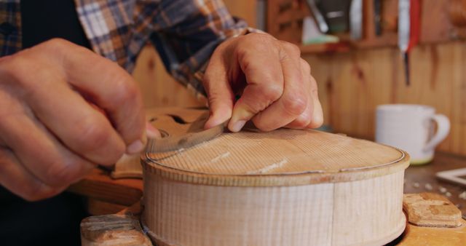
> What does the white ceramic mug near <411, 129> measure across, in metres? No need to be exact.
0.08 m
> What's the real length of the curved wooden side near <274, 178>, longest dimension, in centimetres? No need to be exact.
19 cm
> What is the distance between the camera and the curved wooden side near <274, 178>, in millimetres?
439 mm
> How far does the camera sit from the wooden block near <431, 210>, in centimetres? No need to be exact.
51 cm
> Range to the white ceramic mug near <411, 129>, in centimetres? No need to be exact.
87 cm
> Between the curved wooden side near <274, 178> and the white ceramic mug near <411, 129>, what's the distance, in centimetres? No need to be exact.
48 cm
